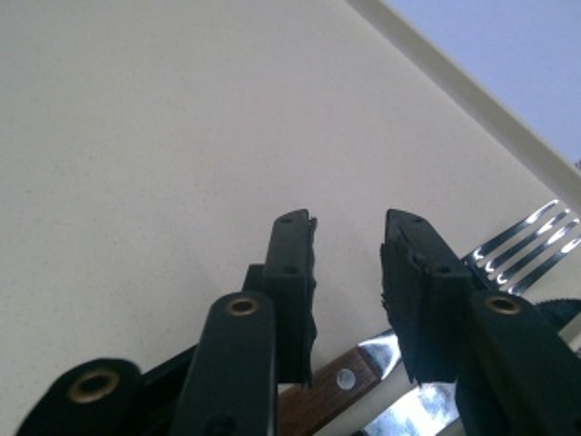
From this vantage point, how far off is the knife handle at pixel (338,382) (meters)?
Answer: 0.116 m.
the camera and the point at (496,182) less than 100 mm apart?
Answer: No.
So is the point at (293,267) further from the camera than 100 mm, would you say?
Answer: No.
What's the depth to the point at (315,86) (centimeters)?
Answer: 20.5 cm.
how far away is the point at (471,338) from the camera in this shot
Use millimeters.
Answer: 68 mm.
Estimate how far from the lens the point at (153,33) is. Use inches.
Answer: 8.3 in.
